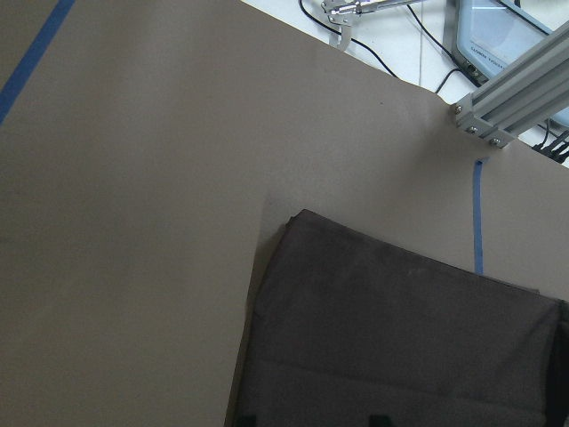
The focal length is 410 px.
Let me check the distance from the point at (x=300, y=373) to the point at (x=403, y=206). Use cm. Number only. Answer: 17.6
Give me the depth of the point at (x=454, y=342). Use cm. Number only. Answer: 34.3
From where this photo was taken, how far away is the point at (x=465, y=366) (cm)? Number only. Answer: 33.9
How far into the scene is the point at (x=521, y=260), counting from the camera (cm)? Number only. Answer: 41.2
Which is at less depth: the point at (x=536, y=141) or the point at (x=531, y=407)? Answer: point at (x=531, y=407)
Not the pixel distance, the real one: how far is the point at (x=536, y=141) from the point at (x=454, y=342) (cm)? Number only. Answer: 42.3
